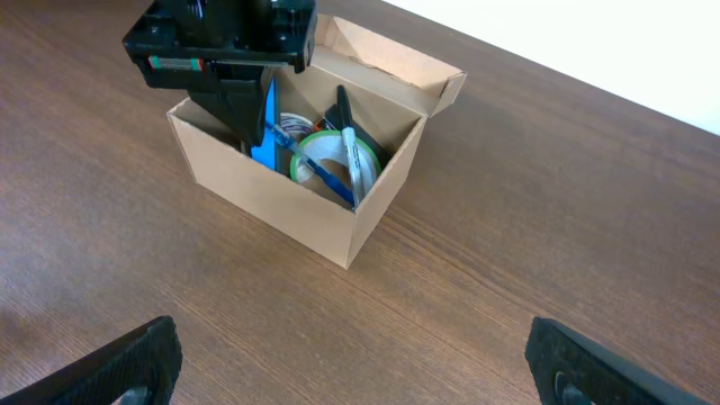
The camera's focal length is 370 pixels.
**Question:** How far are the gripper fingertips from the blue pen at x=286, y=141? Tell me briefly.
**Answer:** Measured at the fingertips, my distance to the blue pen at x=286, y=141 is 270 millimetres.

